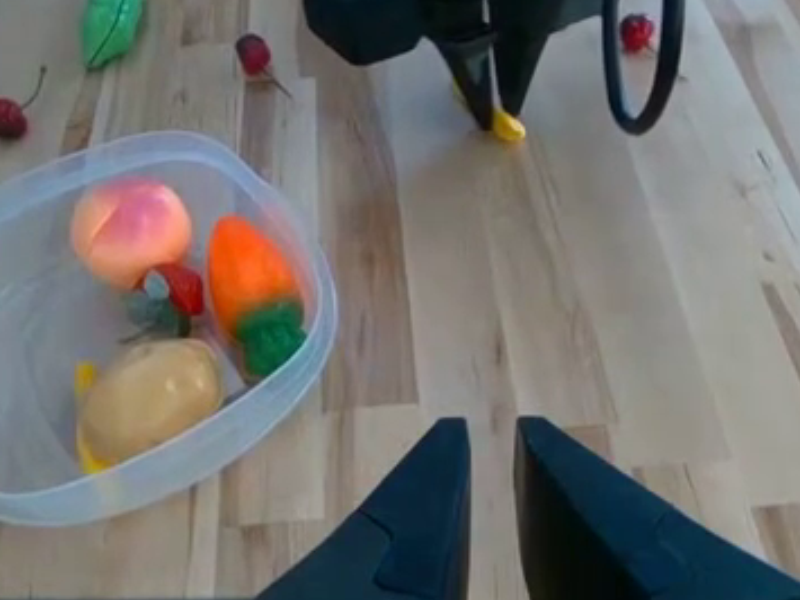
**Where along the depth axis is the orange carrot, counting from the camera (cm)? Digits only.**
32.1

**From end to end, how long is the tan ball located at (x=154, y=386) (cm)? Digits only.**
6.1

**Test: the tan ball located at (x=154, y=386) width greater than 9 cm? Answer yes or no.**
No.

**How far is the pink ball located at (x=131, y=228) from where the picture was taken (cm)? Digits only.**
32.1

